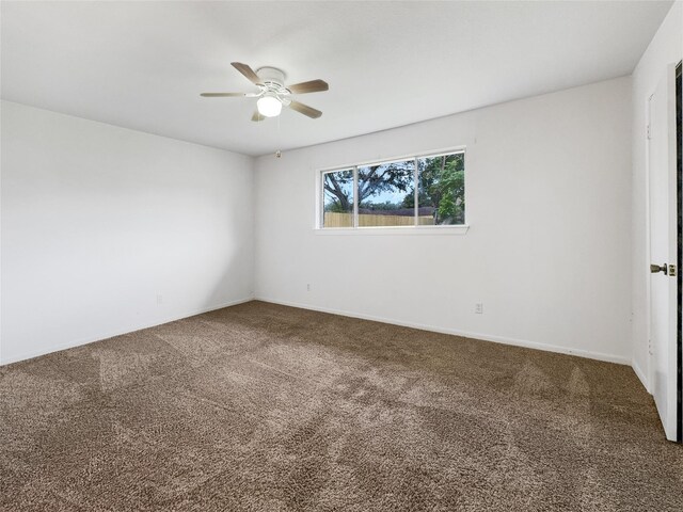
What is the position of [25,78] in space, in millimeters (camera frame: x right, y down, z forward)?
(-2570, -1443, 2592)

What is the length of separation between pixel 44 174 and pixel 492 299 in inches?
190

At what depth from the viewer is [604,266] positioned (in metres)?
2.84

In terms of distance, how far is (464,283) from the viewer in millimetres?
3568

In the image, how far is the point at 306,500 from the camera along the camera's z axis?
1411 millimetres

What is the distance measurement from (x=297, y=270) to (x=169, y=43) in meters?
3.41

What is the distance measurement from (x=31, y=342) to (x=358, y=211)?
3899mm

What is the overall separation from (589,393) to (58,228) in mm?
5064

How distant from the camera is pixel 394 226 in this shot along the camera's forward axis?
4.16 meters

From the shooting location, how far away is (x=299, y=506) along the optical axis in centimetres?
138

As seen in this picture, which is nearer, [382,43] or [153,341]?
[382,43]

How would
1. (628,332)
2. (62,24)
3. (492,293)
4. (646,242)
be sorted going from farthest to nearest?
1. (492,293)
2. (628,332)
3. (646,242)
4. (62,24)

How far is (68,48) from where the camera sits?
2195 mm

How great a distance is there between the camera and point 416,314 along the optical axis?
3936 mm

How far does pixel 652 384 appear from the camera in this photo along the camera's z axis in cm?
219

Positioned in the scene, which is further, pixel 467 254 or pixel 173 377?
pixel 467 254

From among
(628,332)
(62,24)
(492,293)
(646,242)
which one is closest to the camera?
(62,24)

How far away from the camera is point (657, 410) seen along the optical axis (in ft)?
6.68

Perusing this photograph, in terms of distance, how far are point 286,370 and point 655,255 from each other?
2.85m

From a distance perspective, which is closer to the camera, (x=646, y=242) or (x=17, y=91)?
(x=646, y=242)

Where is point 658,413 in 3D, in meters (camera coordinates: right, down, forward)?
(2.00, 0.99, 2.01)

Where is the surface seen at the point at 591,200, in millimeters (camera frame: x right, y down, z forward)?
(2248, -503, 2867)

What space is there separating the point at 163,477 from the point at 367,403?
124 cm
